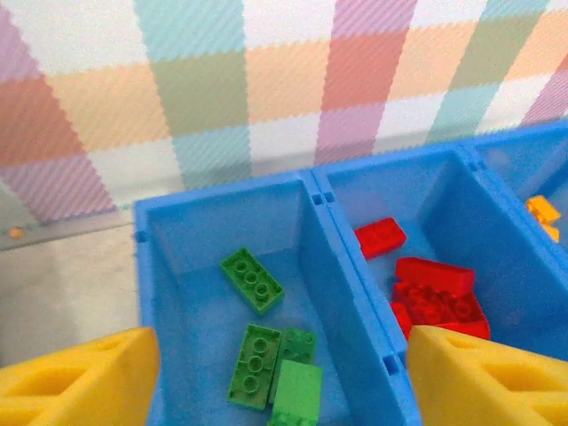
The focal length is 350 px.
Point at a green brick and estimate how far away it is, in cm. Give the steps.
Position in the image: (298, 392)
Endpoints: (277, 392), (320, 401)
Size in the image = √((320 − 277)² + (401 − 392)²) = 44 px
Actual size ≈ 3.0 cm
Depth = focal length × actual size / size in the image = 350 × 3.0 / 44 = 23.9 cm
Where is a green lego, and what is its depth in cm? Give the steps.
Position in the image: (263, 292)
Endpoints: (230, 255), (274, 305)
Size in the image = √((274 − 230)² + (305 − 255)²) = 67 px
Actual size ≈ 6.7 cm
Depth = focal length × actual size / size in the image = 350 × 6.7 / 67 = 35.0 cm
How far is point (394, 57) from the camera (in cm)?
38.3
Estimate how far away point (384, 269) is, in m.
0.38
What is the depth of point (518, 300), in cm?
28.6
